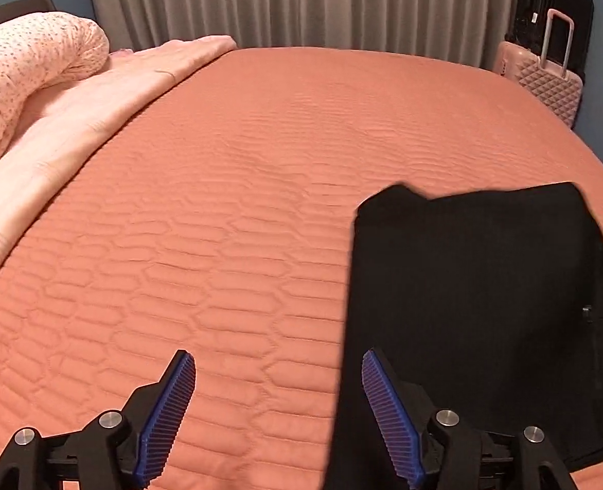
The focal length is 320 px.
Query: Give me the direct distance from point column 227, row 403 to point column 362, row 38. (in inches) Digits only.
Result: 67.0
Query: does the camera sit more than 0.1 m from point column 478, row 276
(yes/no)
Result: yes
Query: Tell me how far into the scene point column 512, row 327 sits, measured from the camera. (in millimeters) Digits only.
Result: 200
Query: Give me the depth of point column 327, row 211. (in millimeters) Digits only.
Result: 316
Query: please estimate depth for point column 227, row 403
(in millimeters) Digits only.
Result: 183
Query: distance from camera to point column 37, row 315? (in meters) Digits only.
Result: 0.219
